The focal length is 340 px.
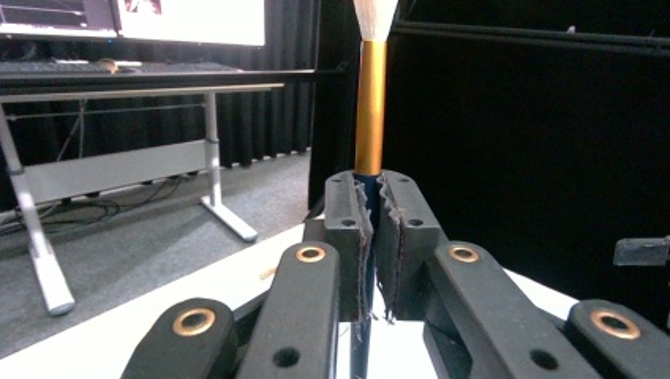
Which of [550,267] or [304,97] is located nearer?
[550,267]

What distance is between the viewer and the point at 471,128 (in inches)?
48.06

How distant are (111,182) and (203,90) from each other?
2.444 ft

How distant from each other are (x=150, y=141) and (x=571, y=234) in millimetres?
2005

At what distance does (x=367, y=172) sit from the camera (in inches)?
4.18

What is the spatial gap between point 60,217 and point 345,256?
7.019 ft

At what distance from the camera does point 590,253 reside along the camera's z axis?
1.041 m

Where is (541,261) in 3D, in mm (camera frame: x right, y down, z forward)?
(693, 240, 1146)

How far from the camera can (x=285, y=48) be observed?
7.586ft

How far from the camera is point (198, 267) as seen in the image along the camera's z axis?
147.4 centimetres

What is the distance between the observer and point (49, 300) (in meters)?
1.168

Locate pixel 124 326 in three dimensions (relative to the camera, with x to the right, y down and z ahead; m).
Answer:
(-0.250, 0.161, 0.404)

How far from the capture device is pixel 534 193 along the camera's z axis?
111.0 cm

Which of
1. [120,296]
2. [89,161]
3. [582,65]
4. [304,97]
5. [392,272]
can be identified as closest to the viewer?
[392,272]

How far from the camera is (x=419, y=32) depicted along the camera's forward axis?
1.246 meters

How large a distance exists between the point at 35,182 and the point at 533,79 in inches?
71.47

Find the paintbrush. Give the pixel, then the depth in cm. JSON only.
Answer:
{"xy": [368, 101], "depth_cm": 10.0}

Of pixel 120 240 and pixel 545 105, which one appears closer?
pixel 545 105
